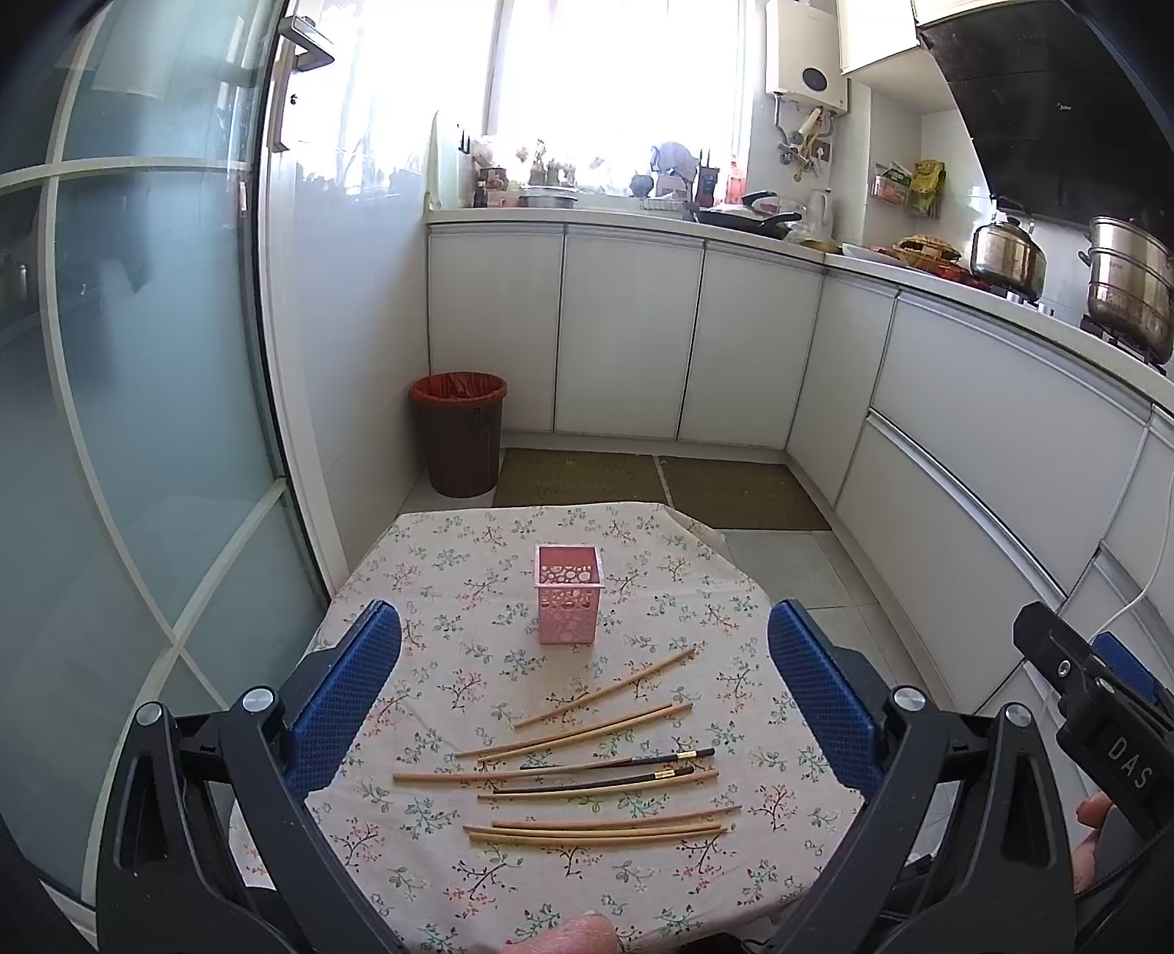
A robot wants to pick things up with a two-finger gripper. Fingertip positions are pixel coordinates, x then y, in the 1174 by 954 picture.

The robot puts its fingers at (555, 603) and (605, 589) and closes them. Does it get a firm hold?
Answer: No

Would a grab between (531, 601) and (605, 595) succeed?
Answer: Yes

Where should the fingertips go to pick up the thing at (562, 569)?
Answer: [[529, 595], [605, 591]]

